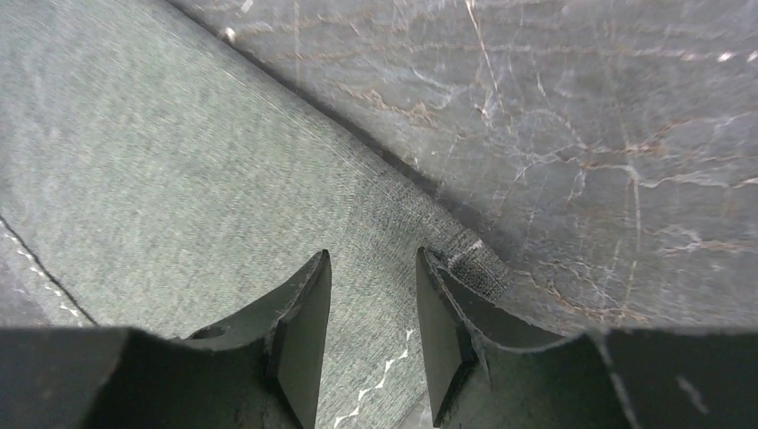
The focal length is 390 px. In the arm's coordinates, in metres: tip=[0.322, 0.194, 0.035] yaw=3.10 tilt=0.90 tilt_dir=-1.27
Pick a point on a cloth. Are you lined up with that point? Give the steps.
Cloth: at (182, 179)
Where the gripper would land, going straight down: (396, 249)
Error right in the image ~ -0.136 m
Error up in the image ~ 0.033 m
Image right, in the arm's axes = (cos(yaw), sin(yaw)) = (cos(3.10), sin(3.10)) = (-0.999, 0.042)
Image up, in the arm's axes = (-sin(yaw), cos(yaw)) = (-0.042, -0.999)
Move = error right * image right + error up * image up = -0.136 * (-0.999, 0.042) + 0.033 * (-0.042, -0.999) = (0.134, -0.039) m
Target = tip + move = (0.322, 0.194) + (0.134, -0.039) = (0.456, 0.155) m
Length of the move = sqrt(0.134**2 + (-0.039)**2) = 0.140 m
Lined up (within 0.02 m)? 0.140 >= 0.02, so no
